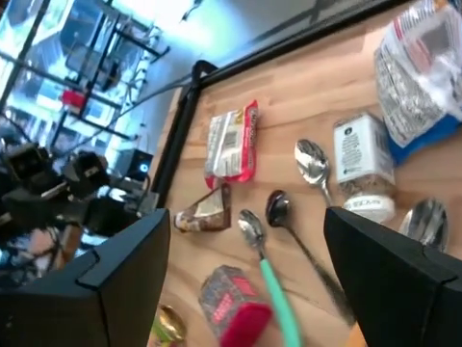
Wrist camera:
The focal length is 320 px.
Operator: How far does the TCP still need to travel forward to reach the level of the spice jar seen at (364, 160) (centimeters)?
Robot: 18.2 cm
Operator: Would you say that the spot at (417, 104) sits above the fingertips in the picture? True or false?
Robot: True
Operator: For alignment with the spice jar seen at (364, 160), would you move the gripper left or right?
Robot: Right
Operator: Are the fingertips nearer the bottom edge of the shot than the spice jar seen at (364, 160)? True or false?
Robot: True
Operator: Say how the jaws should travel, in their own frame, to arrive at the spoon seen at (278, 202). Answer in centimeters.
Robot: Right by 5.8 cm; down by 12.6 cm; forward by 27.4 cm
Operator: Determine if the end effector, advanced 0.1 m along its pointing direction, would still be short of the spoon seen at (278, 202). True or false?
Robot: True
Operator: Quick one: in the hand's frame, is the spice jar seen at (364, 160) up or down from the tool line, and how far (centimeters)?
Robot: Down by 3.7 cm
